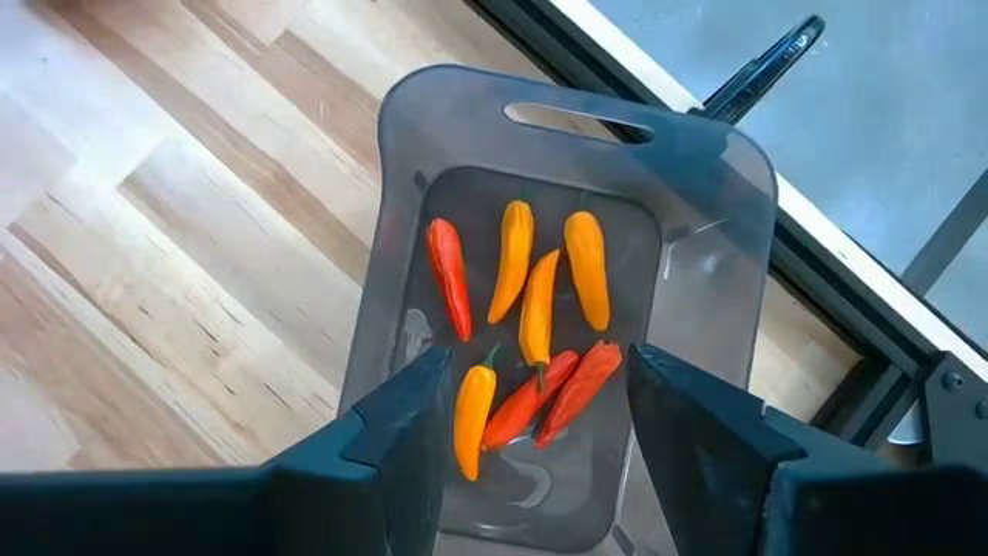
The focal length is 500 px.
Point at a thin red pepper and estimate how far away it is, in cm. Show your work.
Position in the image: (443, 247)
Opposite edges: (438, 218), (463, 342)
Apparent span = sqrt((463 - 438)^2 + (342 - 218)^2) = 126 px
Real span: about 6.0 cm
Distance from the camera = focal length * real span / apparent span = 500 * 6.0 / 126 = 23.8 cm
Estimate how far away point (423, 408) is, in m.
0.074
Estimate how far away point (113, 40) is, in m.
0.242
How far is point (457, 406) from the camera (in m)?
0.230
